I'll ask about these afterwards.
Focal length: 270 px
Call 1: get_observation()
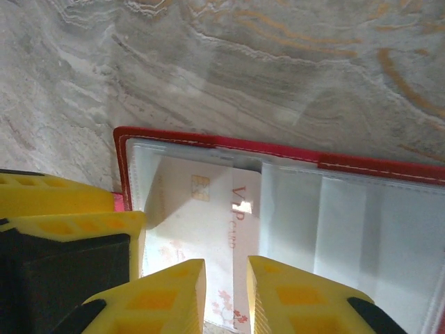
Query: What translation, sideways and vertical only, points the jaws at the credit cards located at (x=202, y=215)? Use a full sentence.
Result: The alignment correction needed for the credit cards located at (x=202, y=215) in the end effector's frame is 0.4 inches left and 0.2 inches up.
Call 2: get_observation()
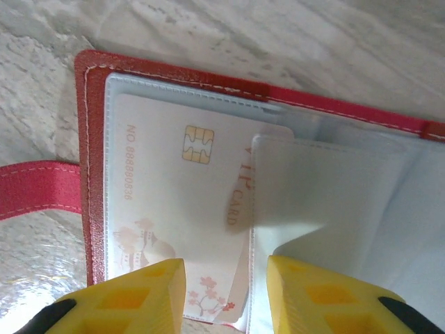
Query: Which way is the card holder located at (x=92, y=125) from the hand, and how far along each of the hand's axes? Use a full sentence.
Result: The end effector reaches the card holder located at (x=92, y=125) with its fingertips after moving 1.7 inches left, 1.8 inches up and 0.6 inches forward.
